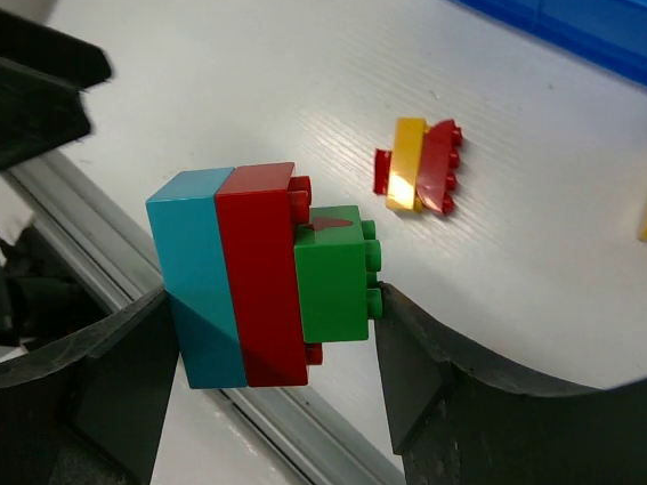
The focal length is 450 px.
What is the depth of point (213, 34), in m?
0.42
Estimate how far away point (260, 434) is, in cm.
37.0
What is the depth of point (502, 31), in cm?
31.7
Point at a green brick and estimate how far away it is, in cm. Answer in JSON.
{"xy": [337, 257], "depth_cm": 12.0}
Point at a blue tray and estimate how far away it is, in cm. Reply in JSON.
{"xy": [590, 10], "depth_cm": 24.6}
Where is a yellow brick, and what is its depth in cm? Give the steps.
Position in the image: (411, 128)
Edge pixels: (403, 207), (410, 117)
Size in pixels = √((410 − 403)² + (207 − 117)²) = 90 px
Actual size ≈ 6.3 cm
Distance = focal length × actual size ÷ size in pixels = 450 × 6.3 ÷ 90 = 31.5 cm
